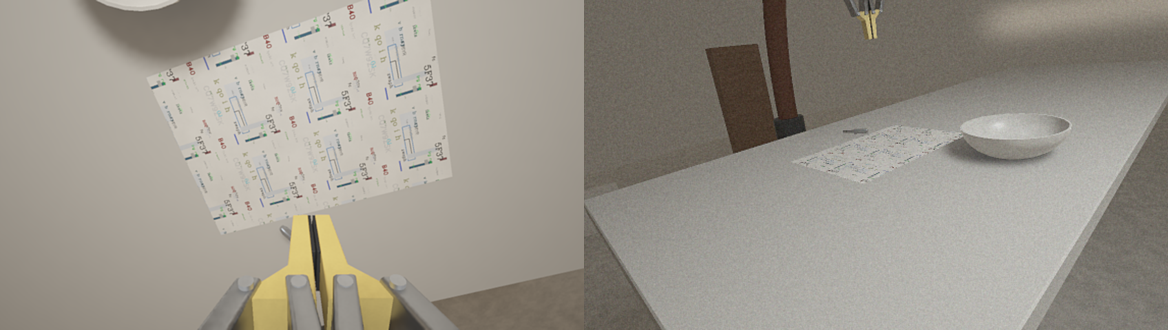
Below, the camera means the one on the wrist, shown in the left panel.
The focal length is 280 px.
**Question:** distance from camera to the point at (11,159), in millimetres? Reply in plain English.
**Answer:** The point at (11,159) has a depth from the camera of 344 mm.

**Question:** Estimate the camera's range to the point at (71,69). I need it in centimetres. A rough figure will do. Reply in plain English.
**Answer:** The point at (71,69) appears at a camera distance of 30 cm.

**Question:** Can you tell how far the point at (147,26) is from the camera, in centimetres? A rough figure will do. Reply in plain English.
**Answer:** The point at (147,26) lies at roughly 28 cm from the camera.

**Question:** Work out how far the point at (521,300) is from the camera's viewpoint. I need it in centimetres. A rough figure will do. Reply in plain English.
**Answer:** In this image, the depth of the point at (521,300) is roughly 144 cm.

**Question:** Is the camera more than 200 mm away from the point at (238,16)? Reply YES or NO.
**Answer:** YES

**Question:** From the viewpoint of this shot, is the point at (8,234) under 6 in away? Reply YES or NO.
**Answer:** NO

